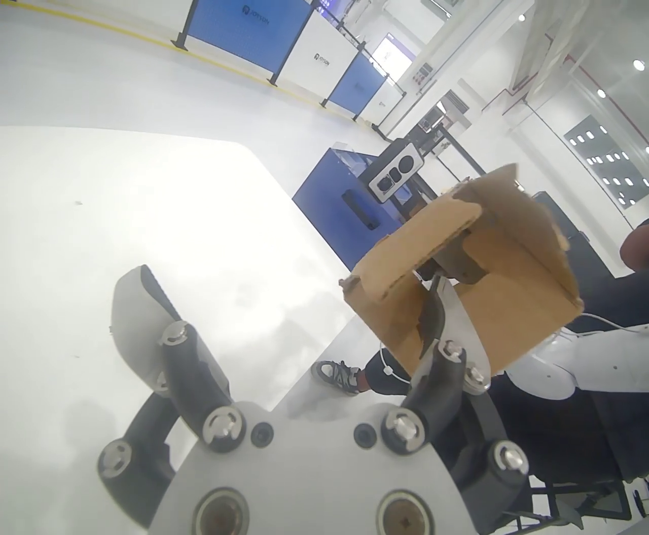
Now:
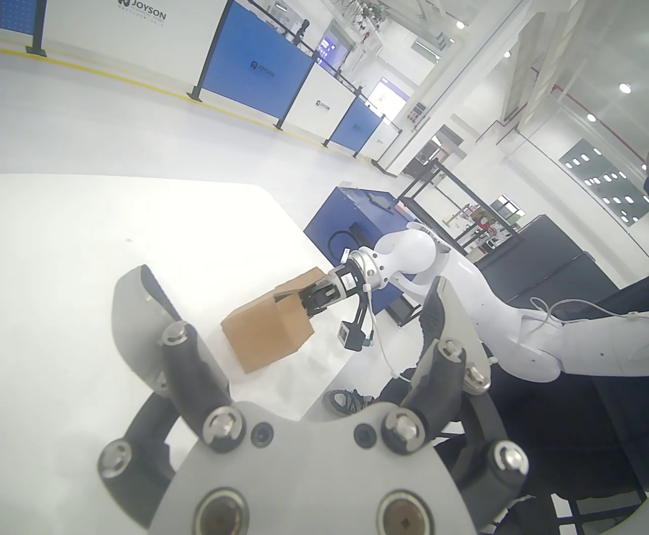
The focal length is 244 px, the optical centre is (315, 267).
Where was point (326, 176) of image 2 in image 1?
[321, 138]
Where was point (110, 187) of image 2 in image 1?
[60, 140]
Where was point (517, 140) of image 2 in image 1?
[524, 112]
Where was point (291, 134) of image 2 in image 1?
[286, 90]
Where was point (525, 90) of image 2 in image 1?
[537, 58]
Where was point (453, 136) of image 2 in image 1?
[459, 103]
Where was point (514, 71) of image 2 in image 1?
[527, 36]
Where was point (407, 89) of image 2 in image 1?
[414, 48]
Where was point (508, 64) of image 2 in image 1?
[521, 28]
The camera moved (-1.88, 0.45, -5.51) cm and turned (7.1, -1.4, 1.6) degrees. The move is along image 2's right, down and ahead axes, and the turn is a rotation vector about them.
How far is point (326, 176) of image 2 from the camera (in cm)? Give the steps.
Same point in image 1: (321, 138)
Lens distortion: small
With the camera's turn undone = (321, 138) rotated by (-7.1, 1.4, -1.6) degrees = (323, 174)
Shift in x = 323 - 326 = -3 px, too small to triangulate
Estimated depth ≈ 362.8 cm
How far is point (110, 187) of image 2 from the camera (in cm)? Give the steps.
Same point in image 1: (60, 140)
Lens distortion: too large to triangulate
Estimated depth ≈ 46.3 cm
